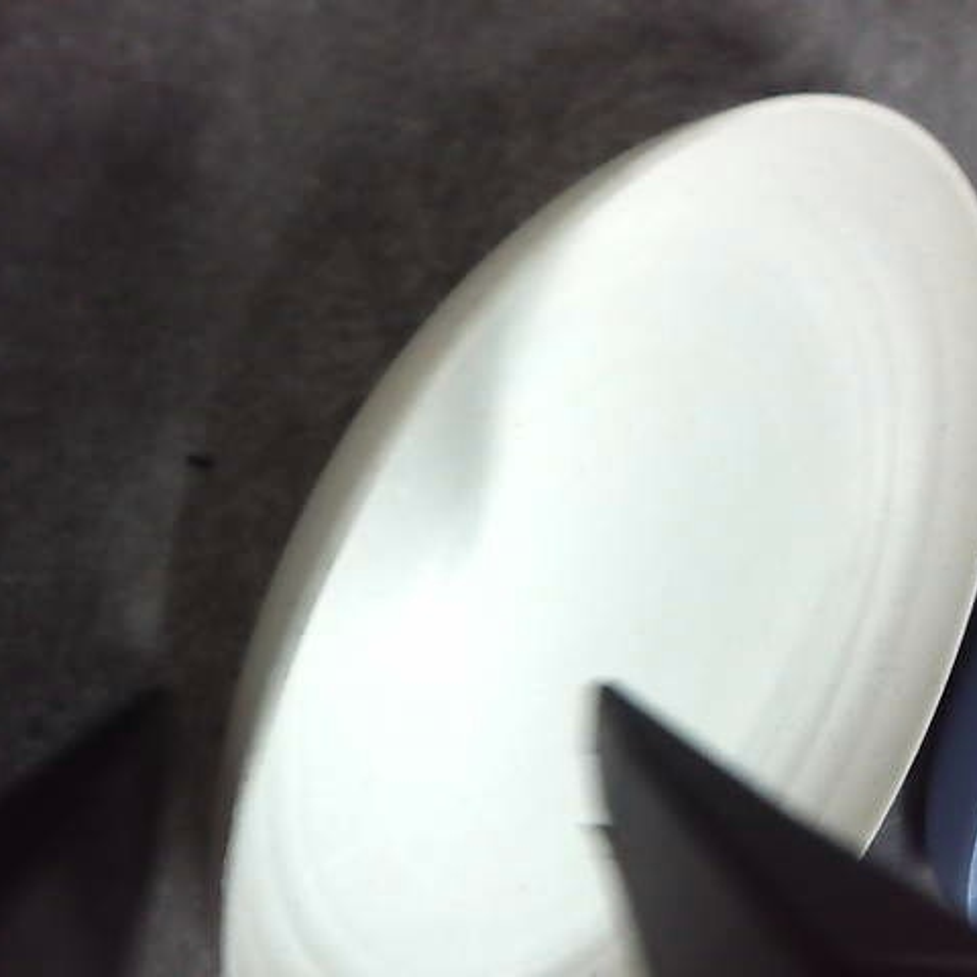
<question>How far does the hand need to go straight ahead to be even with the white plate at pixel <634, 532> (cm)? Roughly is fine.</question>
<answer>6 cm</answer>
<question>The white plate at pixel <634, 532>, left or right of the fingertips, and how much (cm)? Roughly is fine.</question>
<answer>Right: 5 cm</answer>
